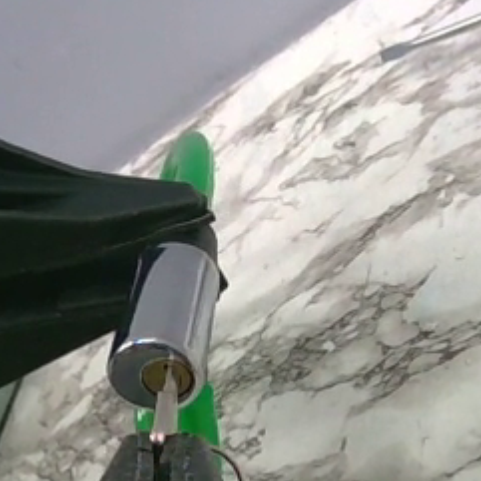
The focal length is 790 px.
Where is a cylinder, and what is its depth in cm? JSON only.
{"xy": [164, 338], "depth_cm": 16.7}
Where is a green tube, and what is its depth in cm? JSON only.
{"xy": [190, 160], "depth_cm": 24.8}
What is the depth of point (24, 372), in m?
0.219
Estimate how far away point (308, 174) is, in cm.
46.3
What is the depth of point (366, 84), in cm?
47.0
